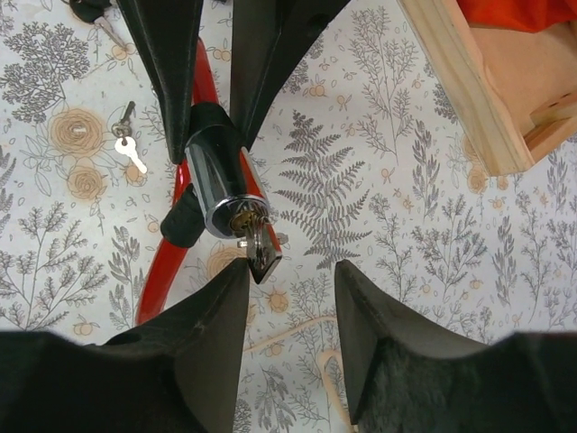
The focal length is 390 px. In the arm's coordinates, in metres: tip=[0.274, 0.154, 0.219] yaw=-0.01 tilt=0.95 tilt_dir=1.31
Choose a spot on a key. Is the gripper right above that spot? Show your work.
Key: at (262, 242)
Going straight down, the gripper lands at: (217, 249)
Gap right in the picture ≈ -0.014 m (measured in the arm's xy plane; from this camera angle, the point appears right of the landing spot)
Gap up in the picture ≈ 0.011 m
Picture right, in the arm's axes = (cos(yaw), sin(yaw)) = (cos(-0.01), sin(-0.01)) = (1.000, -0.010)
Picture up, in the arm's axes = (-sin(yaw), cos(yaw)) = (0.010, 1.000)
Move = gap right × picture right + gap up × picture up = -0.014 × (1.000, -0.010) + 0.011 × (0.010, 1.000) = (-0.014, 0.011) m
New position = tip + move = (0.274, 0.154) + (-0.014, 0.011) = (0.260, 0.165) m
Length of the move = √((-0.014)² + 0.011²) = 0.018 m
Lined up (within 0.02 m)? 0.018 < 0.02, so yes
